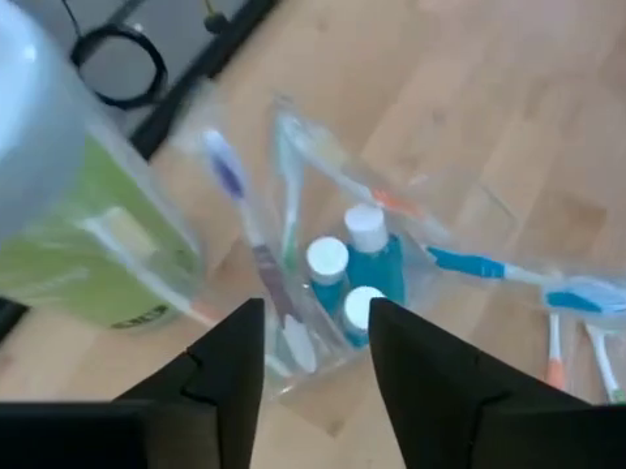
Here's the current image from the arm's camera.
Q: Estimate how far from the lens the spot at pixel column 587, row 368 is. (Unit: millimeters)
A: 295 millimeters
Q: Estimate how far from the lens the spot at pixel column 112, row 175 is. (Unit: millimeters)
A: 171 millimeters
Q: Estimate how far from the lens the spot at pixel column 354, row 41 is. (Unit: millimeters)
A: 407 millimeters
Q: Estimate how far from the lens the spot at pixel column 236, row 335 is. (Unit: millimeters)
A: 81 millimeters
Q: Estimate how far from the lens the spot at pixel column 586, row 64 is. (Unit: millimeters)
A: 389 millimeters
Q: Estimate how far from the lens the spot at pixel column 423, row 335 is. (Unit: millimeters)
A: 84 millimeters
